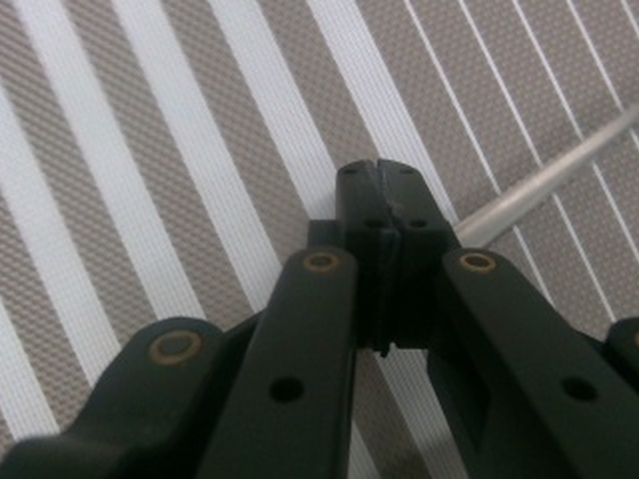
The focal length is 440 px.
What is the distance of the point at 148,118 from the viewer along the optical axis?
4.44 inches

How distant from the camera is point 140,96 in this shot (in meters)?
0.113

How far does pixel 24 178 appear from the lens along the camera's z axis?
0.114 metres

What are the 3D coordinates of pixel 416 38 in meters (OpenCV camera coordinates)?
(0.026, -0.053, 0.113)

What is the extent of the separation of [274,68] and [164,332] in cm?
7.4

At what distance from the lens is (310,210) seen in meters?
0.111

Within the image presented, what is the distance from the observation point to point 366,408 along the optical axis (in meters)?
0.115

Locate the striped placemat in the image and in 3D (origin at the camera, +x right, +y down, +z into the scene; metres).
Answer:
(120, 150), at (-0.050, -0.023, 0.113)

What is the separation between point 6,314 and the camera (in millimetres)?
113

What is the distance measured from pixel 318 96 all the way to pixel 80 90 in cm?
6.1

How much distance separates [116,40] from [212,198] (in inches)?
1.88

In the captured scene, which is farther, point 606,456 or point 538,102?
point 538,102

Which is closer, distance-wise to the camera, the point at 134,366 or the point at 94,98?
the point at 134,366

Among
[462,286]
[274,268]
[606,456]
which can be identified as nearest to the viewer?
[606,456]

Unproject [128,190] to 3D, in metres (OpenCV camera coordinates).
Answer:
(-0.048, -0.012, 0.112)

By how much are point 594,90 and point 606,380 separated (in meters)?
0.092

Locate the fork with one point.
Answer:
(562, 170)

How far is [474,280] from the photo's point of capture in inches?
2.92

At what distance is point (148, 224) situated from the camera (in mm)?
112
